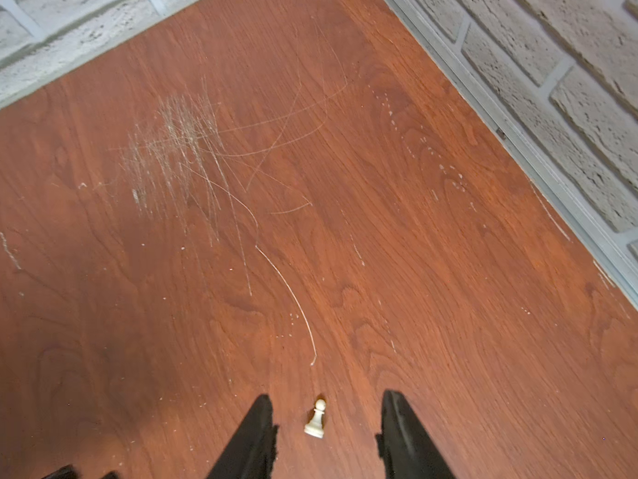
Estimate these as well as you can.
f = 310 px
<question>Quick one: how much further out is pixel (576, 227) than pixel (249, 415)?
1) 6.1 in
2) 9.0 in
3) 2.9 in
4) 4.2 in</question>
<answer>2</answer>
<question>Quick one: how much further out is pixel (326, 134) than pixel (402, 296)?
1) 4.1 in
2) 1.9 in</question>
<answer>2</answer>
<question>Can you measure pixel (576, 227) to pixel (502, 27)?
1) 8.1 in
2) 3.9 in</question>
<answer>1</answer>
